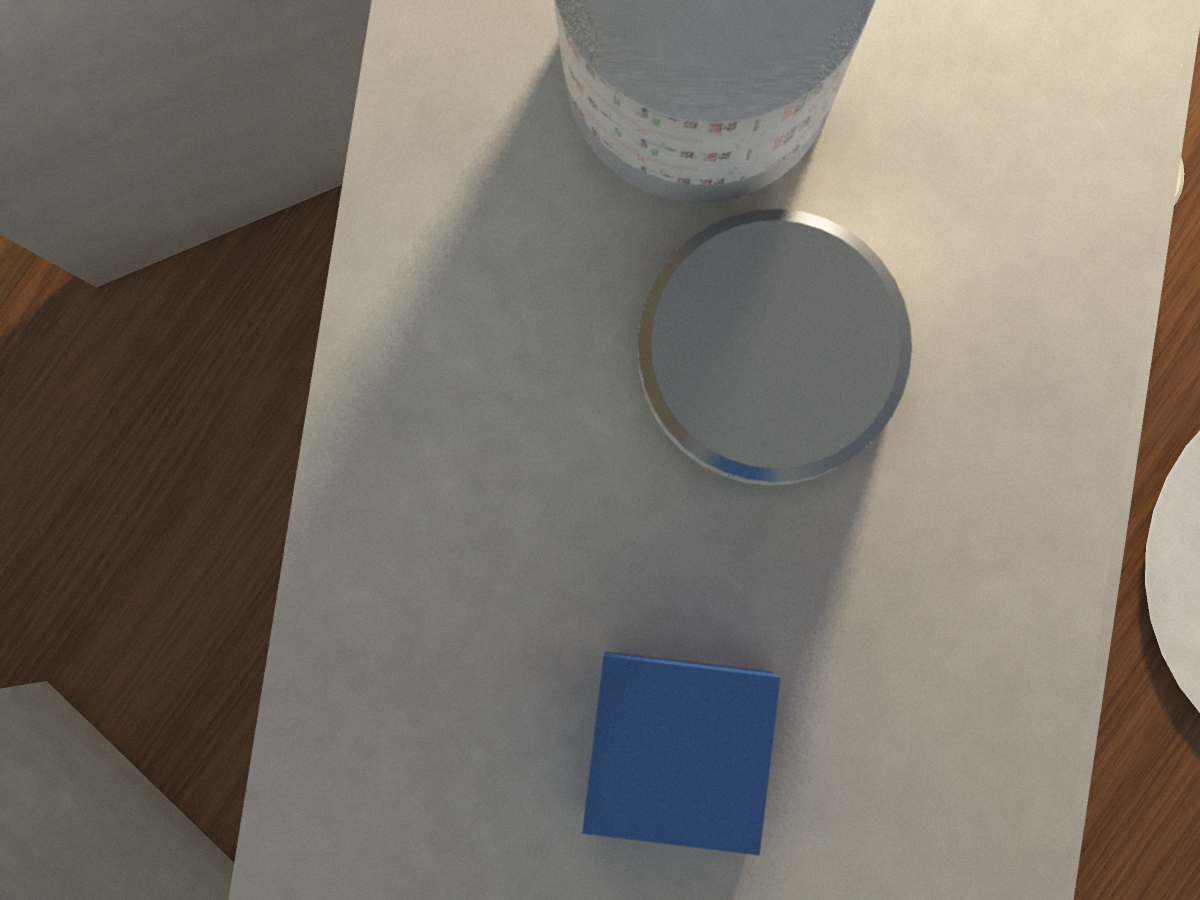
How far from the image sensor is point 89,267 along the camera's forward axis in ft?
4.678

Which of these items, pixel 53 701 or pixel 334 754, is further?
pixel 53 701

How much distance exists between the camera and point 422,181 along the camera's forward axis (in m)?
0.879

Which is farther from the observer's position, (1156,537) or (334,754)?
(1156,537)

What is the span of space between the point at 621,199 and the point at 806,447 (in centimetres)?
10.6

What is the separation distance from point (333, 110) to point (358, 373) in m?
0.444

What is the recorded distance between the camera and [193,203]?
4.509 ft

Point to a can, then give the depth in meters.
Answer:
(774,346), 0.840 meters

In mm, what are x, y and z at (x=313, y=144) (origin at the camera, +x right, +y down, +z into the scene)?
(-143, -152, 1354)

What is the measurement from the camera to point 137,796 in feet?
4.647

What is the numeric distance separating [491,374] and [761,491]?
9.5 centimetres

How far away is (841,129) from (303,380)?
2.158 feet

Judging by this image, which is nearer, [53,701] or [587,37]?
[587,37]

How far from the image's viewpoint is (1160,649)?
4.759 ft

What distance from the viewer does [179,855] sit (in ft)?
4.522

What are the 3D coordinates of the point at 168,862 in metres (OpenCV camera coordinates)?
(-0.213, 0.204, 1.345)

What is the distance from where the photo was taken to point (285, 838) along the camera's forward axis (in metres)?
0.870

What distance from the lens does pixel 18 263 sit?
211.5 centimetres
